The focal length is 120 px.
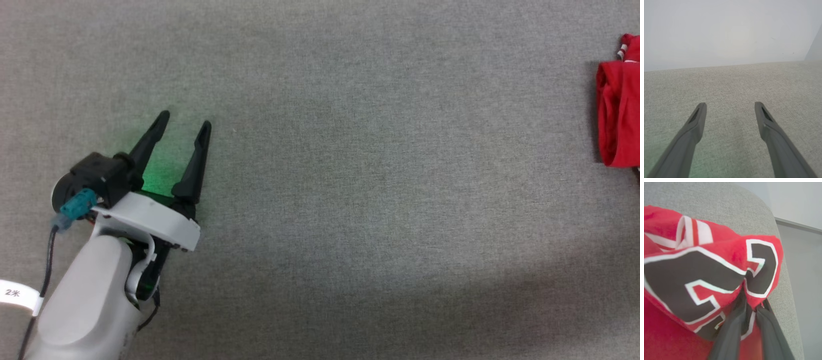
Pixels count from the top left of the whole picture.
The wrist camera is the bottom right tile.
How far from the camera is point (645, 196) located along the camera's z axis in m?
0.178

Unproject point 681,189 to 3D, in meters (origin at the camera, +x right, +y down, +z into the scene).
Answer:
(-0.081, -0.129, 0.204)

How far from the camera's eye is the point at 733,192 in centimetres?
24.8

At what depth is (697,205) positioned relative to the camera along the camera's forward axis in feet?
0.661

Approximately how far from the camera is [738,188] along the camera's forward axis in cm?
26.0

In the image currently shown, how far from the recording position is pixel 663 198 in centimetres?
18.6

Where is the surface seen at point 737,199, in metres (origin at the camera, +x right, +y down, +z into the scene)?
(0.009, -0.144, 0.245)

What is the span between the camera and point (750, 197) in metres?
0.264

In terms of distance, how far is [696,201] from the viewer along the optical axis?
0.204 metres

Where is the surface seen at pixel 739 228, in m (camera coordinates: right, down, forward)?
(0.012, -0.074, 0.218)

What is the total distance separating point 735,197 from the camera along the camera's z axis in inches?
9.61

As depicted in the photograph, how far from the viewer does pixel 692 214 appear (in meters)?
0.191
